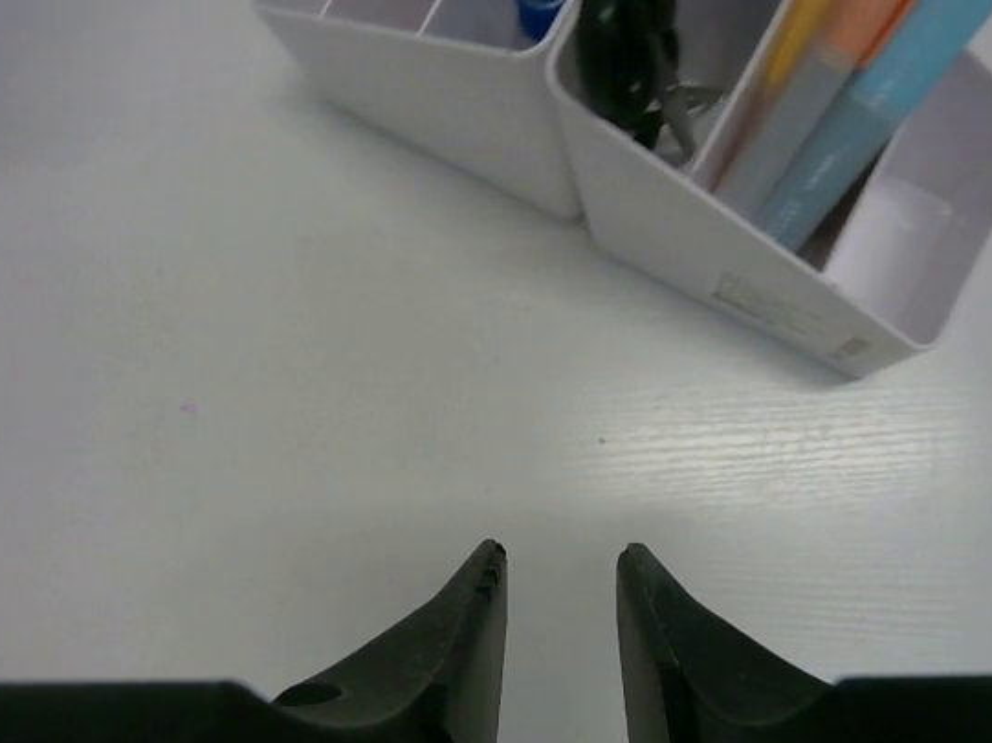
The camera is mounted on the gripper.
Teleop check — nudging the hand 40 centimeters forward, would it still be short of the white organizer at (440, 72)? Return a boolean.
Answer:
false
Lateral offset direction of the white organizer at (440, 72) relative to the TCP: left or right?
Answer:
left
